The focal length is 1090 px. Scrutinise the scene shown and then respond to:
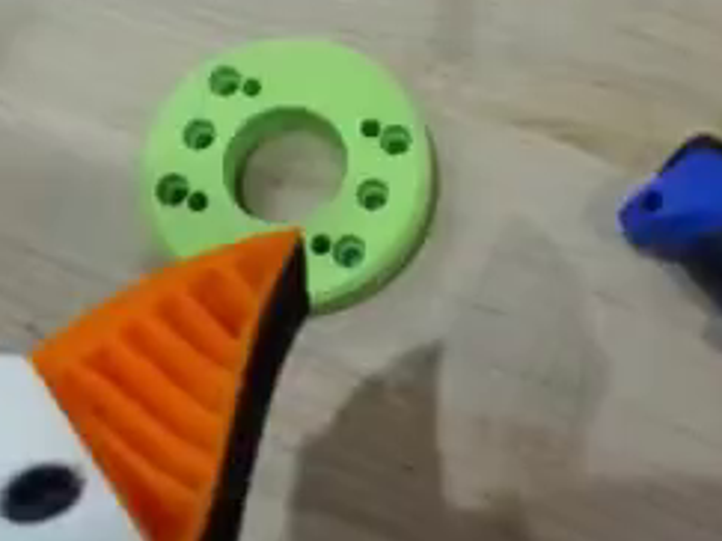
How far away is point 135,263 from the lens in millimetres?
361

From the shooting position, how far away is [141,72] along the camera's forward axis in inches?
14.81

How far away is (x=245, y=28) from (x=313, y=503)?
15.9 cm

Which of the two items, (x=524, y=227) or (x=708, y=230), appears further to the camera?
(x=524, y=227)

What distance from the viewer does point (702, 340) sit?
0.34 metres

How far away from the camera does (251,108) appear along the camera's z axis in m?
0.35

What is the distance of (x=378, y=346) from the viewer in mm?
347

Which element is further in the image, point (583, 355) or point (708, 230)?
point (583, 355)

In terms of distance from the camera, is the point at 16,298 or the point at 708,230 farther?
the point at 16,298

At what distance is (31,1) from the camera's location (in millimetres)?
386

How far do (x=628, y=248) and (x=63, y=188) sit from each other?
0.18 m

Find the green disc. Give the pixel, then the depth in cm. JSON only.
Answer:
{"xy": [286, 170], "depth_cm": 36.1}

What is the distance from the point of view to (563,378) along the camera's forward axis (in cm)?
33.8

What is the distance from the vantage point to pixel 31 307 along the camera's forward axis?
36.1cm

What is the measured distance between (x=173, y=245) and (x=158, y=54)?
7.6 cm

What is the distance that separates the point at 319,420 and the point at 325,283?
0.143ft

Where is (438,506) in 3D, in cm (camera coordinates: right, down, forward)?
(2.4, 7.1, 33.4)

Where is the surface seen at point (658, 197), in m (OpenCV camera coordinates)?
(0.091, -0.022, 0.322)
